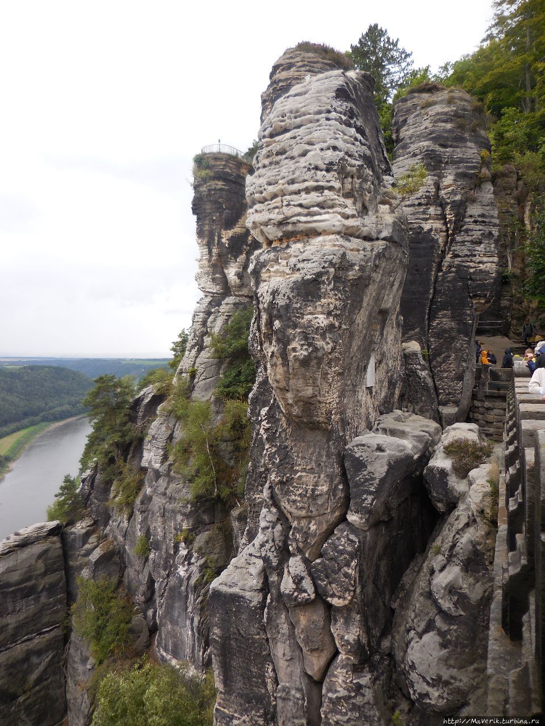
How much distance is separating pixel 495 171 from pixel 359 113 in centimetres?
1298

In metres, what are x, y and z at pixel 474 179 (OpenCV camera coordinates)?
(7.87, -7.16, 15.20)

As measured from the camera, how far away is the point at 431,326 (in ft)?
49.3

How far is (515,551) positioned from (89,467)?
27404 mm

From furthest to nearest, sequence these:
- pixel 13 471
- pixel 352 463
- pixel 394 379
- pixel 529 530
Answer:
1. pixel 13 471
2. pixel 394 379
3. pixel 352 463
4. pixel 529 530

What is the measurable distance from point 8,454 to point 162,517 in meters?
48.4

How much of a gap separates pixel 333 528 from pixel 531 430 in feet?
18.8

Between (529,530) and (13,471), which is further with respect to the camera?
(13,471)

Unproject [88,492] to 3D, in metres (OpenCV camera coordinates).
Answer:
(-12.50, 8.80, 26.45)

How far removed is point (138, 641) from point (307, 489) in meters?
18.5

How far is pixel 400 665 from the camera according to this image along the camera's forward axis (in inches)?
342

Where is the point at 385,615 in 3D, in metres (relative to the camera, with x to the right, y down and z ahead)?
(2.72, 6.10, 9.41)

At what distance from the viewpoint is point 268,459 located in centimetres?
994

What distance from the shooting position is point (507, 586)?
4.91 m

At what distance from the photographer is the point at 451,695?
23.8 feet

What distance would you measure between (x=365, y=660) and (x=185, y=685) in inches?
391

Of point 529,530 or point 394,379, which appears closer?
point 529,530

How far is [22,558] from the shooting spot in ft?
76.3

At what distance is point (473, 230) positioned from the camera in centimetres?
1493

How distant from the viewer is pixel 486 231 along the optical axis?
1489 cm

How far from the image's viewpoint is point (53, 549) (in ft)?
79.9

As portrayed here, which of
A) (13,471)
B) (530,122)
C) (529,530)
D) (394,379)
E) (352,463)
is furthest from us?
(13,471)
